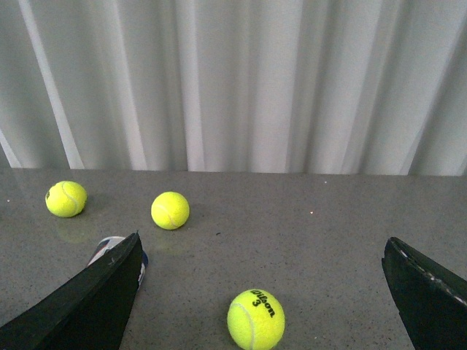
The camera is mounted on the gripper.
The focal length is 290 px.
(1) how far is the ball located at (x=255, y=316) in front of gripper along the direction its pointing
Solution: Approximately 11.8 centimeters
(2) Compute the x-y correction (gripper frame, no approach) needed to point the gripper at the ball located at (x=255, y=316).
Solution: Right by 1.5 centimeters, down by 21.4 centimeters
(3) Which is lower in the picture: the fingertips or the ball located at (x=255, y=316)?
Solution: The ball located at (x=255, y=316)
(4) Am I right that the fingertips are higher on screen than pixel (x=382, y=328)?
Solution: Yes
